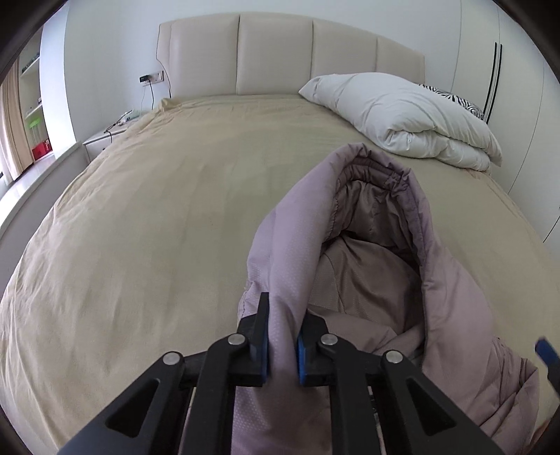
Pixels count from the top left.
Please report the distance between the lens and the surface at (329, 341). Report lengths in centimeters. 7.7 centimeters.
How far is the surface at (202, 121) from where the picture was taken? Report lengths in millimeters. 674 millimeters.
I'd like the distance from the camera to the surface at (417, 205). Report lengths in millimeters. 179 millimeters.
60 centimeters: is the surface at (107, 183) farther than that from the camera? No.
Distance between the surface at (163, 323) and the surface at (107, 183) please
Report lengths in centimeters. 39.1 centimeters.
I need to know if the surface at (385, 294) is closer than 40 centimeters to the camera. Yes.
